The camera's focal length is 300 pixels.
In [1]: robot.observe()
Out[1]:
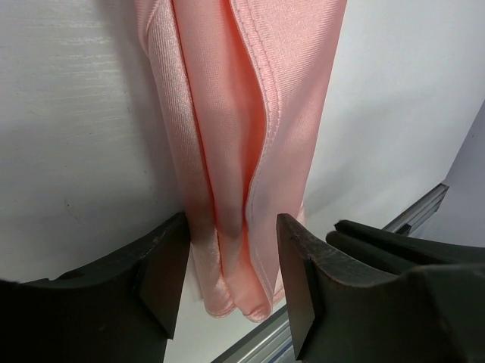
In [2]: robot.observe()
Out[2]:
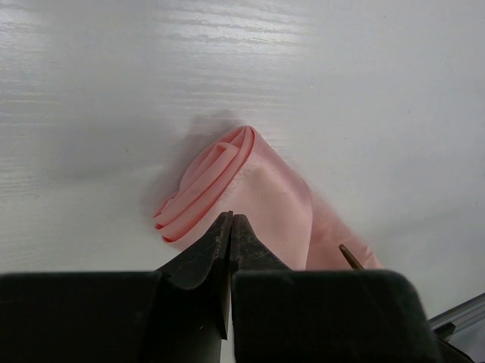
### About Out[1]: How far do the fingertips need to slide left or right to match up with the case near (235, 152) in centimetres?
Right 0.2cm.

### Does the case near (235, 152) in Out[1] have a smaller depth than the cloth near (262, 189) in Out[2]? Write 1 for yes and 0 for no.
1

